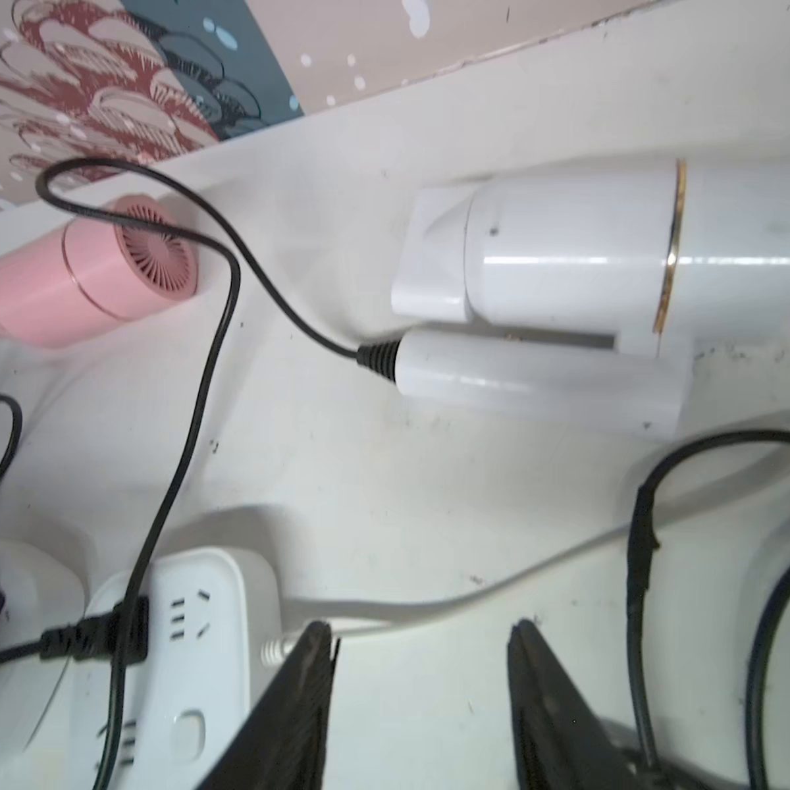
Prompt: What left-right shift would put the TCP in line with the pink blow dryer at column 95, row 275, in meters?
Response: Left: 0.198 m

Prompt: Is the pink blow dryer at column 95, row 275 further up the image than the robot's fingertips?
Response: Yes

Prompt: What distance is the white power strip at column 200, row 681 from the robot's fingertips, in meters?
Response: 0.152 m

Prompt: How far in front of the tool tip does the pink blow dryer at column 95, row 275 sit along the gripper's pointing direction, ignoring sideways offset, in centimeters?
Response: 20.5 cm

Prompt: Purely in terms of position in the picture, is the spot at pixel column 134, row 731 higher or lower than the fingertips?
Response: Lower

